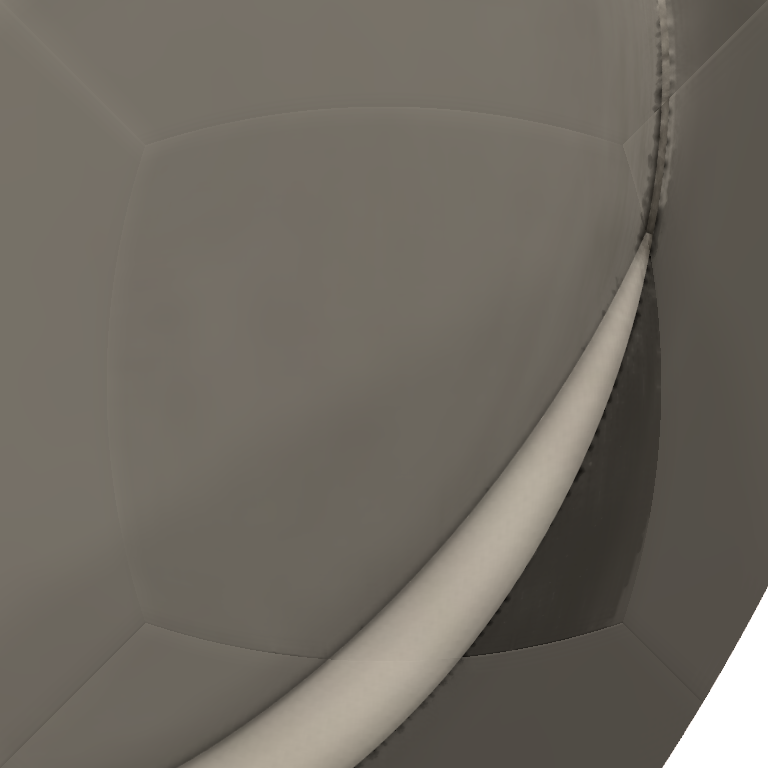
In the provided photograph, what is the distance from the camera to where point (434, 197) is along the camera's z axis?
0.104 m

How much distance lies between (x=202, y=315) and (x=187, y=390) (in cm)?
1.7

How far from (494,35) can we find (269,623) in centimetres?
27.1

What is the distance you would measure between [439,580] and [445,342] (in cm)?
23.9

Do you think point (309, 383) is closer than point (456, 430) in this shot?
Yes

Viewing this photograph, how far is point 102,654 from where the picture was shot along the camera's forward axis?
63 mm

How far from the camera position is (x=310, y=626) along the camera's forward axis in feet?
0.546

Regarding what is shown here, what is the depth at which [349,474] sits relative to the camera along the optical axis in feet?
0.431

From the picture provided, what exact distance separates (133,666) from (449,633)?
0.245 metres

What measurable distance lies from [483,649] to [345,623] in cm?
12.6

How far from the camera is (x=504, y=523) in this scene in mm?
331

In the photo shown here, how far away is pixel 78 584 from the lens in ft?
0.181

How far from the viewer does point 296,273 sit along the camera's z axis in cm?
7.8

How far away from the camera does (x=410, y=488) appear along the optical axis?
0.184 meters

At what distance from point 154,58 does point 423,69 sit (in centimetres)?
7.6

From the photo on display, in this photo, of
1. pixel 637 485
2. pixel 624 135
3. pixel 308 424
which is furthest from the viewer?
pixel 624 135

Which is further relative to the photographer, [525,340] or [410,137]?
[525,340]

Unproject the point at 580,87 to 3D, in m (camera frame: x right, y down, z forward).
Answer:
(0.146, -0.220, 0.167)

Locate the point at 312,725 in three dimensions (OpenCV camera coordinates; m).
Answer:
(-0.054, 0.257, 0.173)

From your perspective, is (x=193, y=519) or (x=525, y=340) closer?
(x=193, y=519)

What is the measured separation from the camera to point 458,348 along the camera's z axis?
160 mm

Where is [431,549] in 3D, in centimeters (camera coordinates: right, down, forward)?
(4.2, 14.6, 28.6)

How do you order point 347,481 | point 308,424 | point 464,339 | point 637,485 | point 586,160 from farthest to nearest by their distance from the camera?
point 586,160
point 464,339
point 347,481
point 308,424
point 637,485
